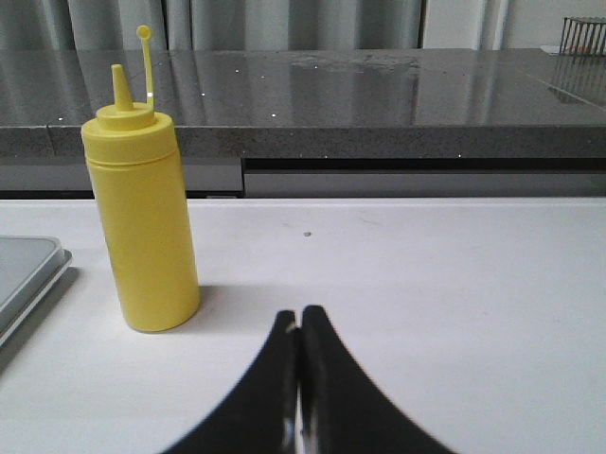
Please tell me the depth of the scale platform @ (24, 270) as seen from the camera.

39.1 cm from the camera.

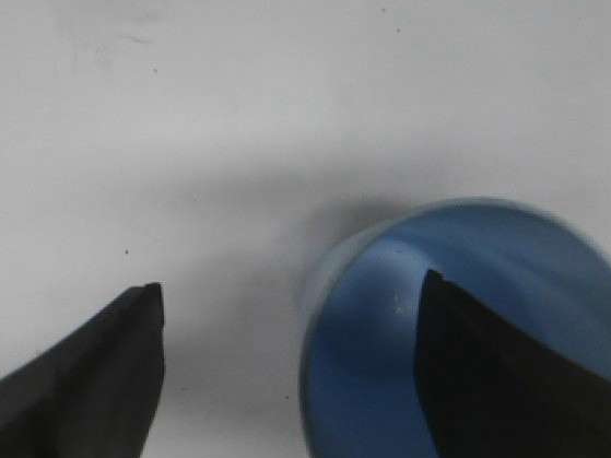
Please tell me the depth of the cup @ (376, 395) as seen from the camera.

18.0 cm from the camera.

